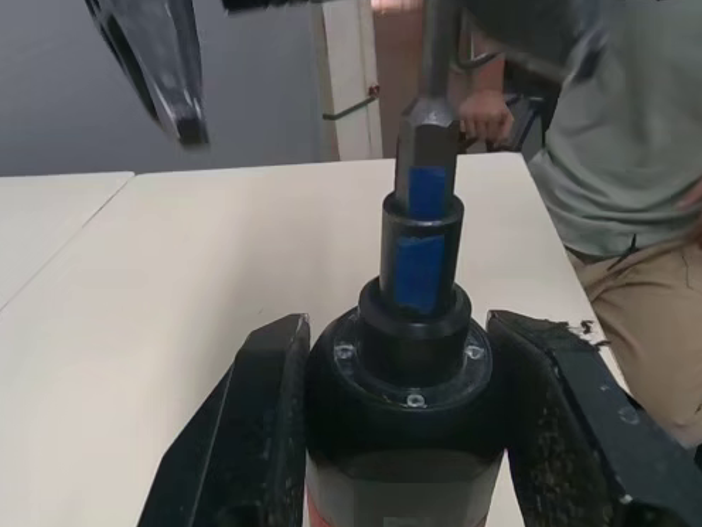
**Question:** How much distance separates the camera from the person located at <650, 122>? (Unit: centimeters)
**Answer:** 77.2

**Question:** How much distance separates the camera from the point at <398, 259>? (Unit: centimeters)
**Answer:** 7.3

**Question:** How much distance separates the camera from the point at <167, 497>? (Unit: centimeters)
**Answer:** 6.0

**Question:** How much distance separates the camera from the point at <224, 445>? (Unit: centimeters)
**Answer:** 6.4

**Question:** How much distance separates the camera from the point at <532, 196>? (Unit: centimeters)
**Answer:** 52.7

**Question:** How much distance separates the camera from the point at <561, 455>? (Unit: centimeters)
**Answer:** 6.7

